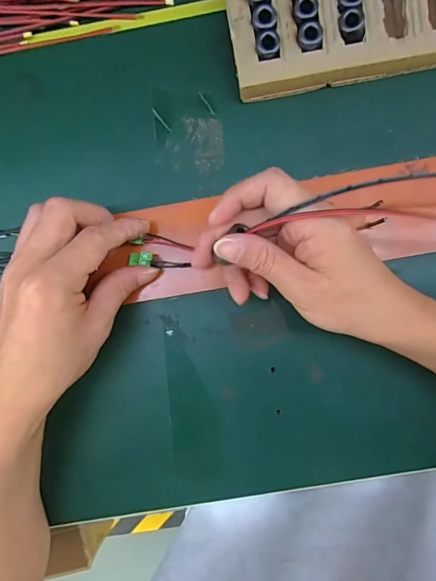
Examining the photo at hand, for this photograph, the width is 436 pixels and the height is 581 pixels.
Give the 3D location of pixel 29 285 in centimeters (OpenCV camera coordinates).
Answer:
(-10.9, -0.3, 23.2)

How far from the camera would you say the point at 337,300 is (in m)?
0.243

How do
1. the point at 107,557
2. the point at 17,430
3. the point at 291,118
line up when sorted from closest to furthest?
1. the point at 17,430
2. the point at 291,118
3. the point at 107,557

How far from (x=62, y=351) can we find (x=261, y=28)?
0.262 m

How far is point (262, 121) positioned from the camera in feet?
1.038

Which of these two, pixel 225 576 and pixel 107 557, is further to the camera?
pixel 107 557

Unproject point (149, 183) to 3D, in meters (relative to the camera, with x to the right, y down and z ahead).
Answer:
(-0.055, -0.086, 0.320)

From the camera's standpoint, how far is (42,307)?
0.235 metres

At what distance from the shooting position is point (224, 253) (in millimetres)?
242

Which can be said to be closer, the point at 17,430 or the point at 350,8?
the point at 17,430

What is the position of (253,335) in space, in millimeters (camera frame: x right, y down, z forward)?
(29, 36, 323)

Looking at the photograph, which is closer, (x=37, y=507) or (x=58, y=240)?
(x=58, y=240)

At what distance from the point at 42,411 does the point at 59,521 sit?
0.133 meters

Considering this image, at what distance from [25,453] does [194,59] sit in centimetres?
31.9

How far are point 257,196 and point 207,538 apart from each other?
26.3 centimetres

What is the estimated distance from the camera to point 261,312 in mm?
319

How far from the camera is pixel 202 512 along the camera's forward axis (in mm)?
334

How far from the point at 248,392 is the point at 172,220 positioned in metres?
0.152

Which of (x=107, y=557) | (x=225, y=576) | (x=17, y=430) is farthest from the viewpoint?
(x=107, y=557)

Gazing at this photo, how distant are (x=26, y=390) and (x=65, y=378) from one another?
0.078 feet

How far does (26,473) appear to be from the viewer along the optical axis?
0.911 feet

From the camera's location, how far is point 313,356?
12.37 inches

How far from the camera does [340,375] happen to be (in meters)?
0.308
